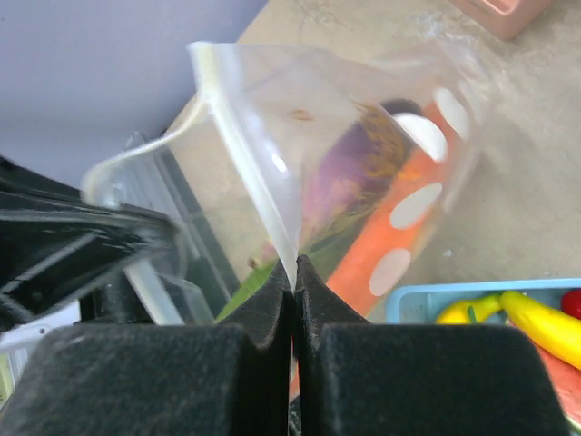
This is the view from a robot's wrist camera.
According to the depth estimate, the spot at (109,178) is 16.9 cm from the camera.
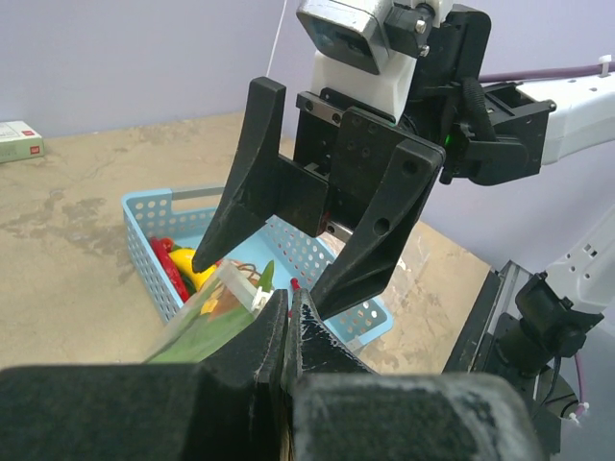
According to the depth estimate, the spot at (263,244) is 58.4 cm from the camera.
